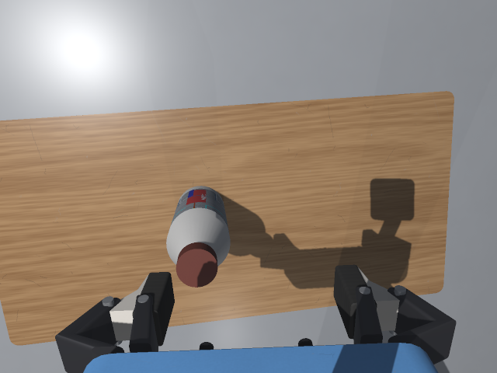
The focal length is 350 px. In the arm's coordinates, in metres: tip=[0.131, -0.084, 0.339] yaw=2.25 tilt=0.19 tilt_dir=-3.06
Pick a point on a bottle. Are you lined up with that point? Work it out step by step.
Bottle: pixel (199, 236)
Spot straight below the gripper: (226, 184)
Offset right in the image ≈ -0.029 m
Offset up in the image ≈ -0.011 m
Image right, in the arm's axes = (cos(yaw), sin(yaw)) = (cos(2.25), sin(2.25)) = (-0.628, 0.778)
Image up, in the arm's axes = (-sin(yaw), cos(yaw)) = (-0.778, -0.628)
Move = offset right · image right + offset up · image up = -0.029 · (-0.628, 0.778) + (-0.011) · (-0.778, -0.628) = (0.027, -0.016) m
New position = tip + move = (0.131, -0.084) + (0.027, -0.016) = (0.158, -0.100) m
Length of the move = √(0.027² + (-0.016)²) = 0.031 m
Lined up (within 0.02 m)? 0.031 ≥ 0.02, so no
